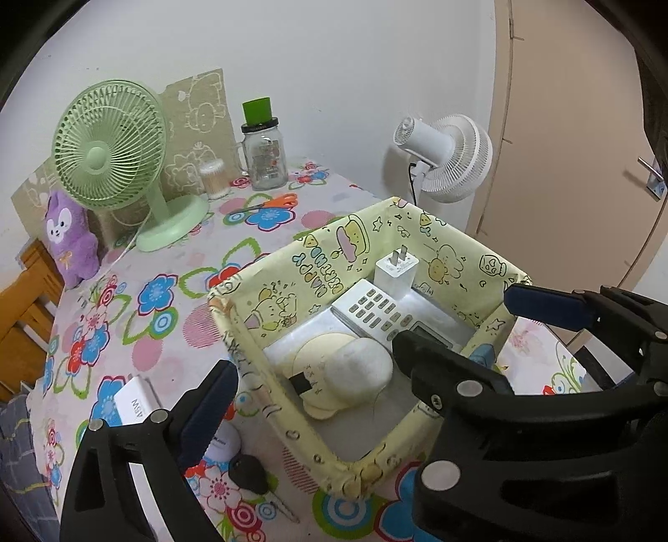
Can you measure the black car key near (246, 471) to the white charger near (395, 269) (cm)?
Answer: 21.9 cm
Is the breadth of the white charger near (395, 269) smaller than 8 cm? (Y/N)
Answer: Y
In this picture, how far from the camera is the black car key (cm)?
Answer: 16.0 cm
